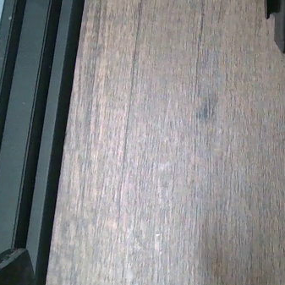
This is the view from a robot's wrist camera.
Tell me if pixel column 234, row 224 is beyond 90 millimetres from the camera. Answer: Yes
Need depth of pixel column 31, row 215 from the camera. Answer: 205 millimetres
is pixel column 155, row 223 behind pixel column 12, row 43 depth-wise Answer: No
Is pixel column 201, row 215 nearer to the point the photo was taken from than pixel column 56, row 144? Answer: Yes
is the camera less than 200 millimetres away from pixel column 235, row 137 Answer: Yes
